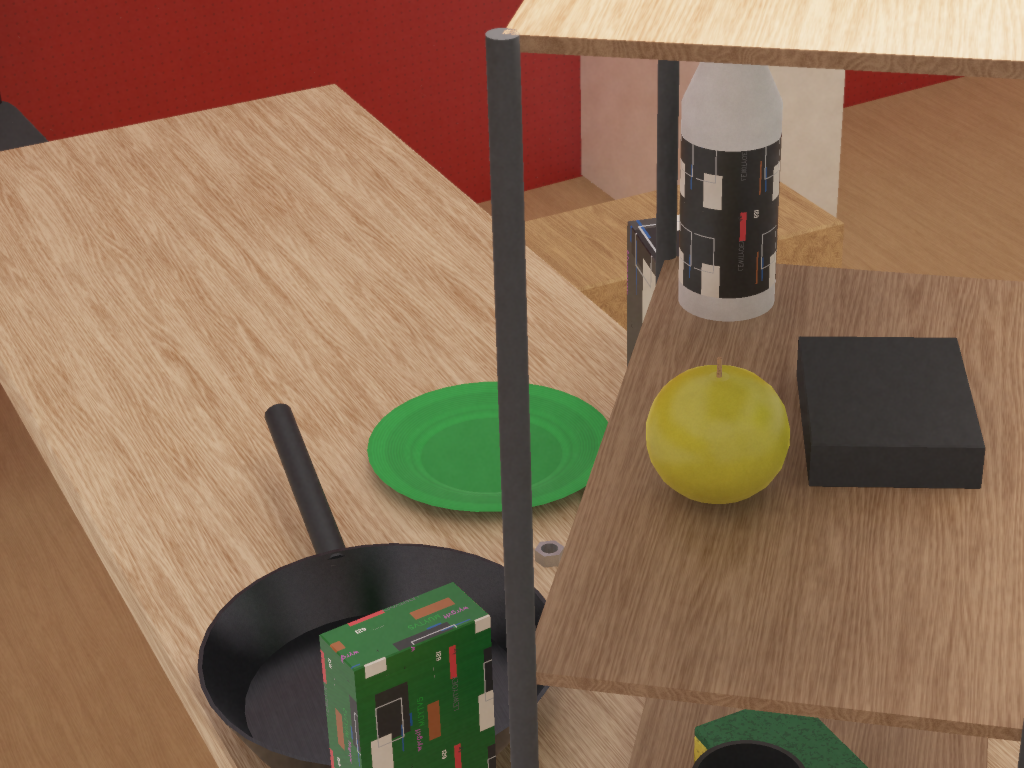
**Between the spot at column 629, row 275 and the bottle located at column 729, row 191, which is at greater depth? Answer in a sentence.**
Given the spot at column 629, row 275 and the bottle located at column 729, row 191, the farther one from the lens is the spot at column 629, row 275.

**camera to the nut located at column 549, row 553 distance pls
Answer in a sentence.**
The nut located at column 549, row 553 sits 1.5 m from the camera.

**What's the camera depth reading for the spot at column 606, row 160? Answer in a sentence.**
The spot at column 606, row 160 lies at roughly 4.0 m from the camera.

